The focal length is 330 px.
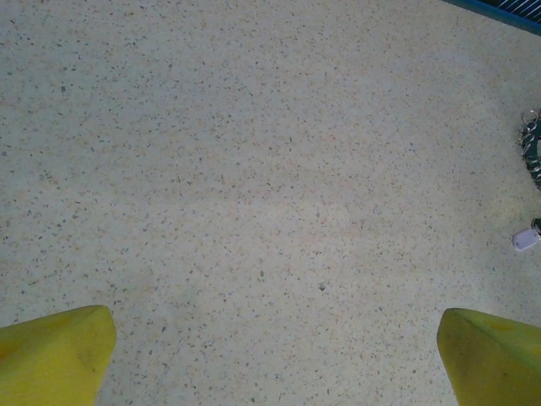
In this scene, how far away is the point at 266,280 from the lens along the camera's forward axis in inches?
11.96

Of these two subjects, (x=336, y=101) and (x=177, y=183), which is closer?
(x=177, y=183)

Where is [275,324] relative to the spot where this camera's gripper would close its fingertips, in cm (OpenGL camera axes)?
(0.4, -7.6, -20.5)

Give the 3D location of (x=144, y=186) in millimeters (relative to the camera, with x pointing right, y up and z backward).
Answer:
(-108, 14, -282)

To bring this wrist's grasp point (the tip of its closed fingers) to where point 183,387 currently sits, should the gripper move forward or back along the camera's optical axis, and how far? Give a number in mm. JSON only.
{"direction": "forward", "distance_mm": 165}

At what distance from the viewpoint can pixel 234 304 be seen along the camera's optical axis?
0.945 ft

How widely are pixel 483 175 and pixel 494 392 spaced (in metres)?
0.461

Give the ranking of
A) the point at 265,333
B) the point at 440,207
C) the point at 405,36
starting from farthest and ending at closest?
the point at 405,36, the point at 440,207, the point at 265,333

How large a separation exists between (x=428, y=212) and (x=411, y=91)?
0.539 ft

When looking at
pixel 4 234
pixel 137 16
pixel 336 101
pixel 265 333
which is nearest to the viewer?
pixel 4 234

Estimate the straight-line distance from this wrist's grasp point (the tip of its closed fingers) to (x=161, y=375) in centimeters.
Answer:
20.9

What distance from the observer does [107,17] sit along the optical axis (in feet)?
0.994

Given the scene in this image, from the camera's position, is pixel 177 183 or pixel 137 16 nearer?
pixel 177 183

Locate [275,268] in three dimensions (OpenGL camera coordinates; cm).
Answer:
(0.5, -6.2, -31.0)

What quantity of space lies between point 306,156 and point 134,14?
217 millimetres

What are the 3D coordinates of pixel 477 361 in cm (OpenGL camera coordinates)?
(4.9, -3.7, -7.7)

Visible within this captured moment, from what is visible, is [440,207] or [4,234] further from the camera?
[440,207]

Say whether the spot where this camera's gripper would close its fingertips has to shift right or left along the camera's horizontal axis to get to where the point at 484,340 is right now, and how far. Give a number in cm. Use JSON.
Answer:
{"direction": "right", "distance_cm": 4.7}

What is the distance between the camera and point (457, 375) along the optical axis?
84mm

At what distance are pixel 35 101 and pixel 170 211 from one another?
13.9 centimetres

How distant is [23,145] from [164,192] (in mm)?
112

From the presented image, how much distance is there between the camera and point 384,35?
44.1 cm

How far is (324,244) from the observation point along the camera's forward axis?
334 mm

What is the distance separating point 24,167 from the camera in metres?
0.252

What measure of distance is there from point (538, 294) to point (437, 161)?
230 mm

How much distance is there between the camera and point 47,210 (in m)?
0.251

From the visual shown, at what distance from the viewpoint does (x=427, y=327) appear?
14.16 inches
